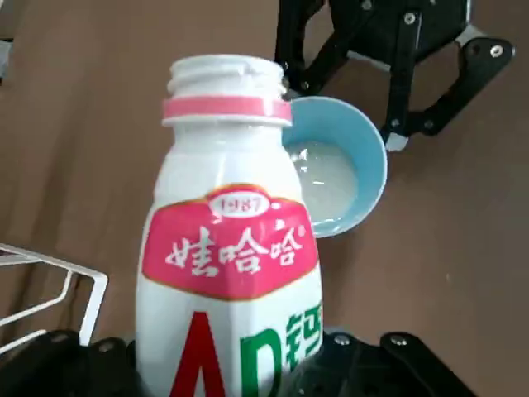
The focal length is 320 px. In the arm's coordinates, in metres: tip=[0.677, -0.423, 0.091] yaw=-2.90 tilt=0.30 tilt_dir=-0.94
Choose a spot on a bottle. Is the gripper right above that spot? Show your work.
Bottle: at (231, 273)
Going straight down, the gripper lands at: (271, 287)
Offset right in the picture ≈ 0.010 m (measured in the arm's xy plane; from this camera angle, the point appears left of the landing spot)
Offset up in the picture ≈ 0.020 m
Picture right, in the arm's axes = (cos(yaw), sin(yaw)) = (cos(-2.90), sin(-2.90)) = (-0.971, -0.239)
Picture up, in the arm's axes = (-sin(yaw), cos(yaw)) = (0.239, -0.971)
Move = offset right × picture right + offset up × picture up = 0.010 × (-0.971, -0.239) + 0.020 × (0.239, -0.971) = (-0.005, -0.022) m
Target = tip + move = (0.677, -0.423) + (-0.005, -0.022) = (0.672, -0.445) m
Length of the move = √((-0.005)² + (-0.022)²) = 0.023 m
Lined up (within 0.02 m)? 0.023 ≥ 0.02, so no
